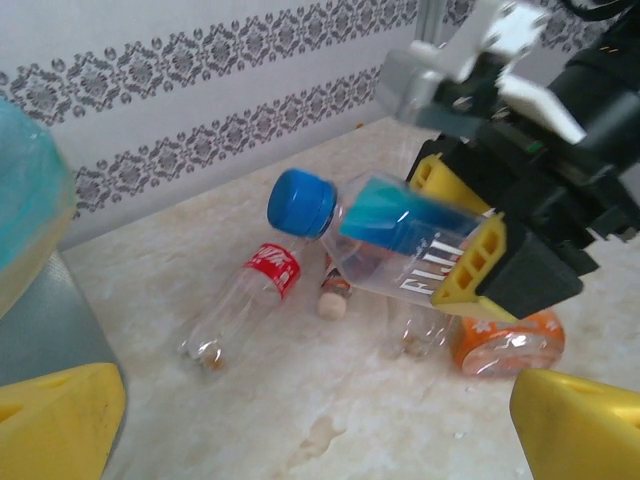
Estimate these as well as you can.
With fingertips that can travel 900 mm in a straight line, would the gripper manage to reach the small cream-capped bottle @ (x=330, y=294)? Yes.
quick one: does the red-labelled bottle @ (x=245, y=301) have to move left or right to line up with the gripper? Right.
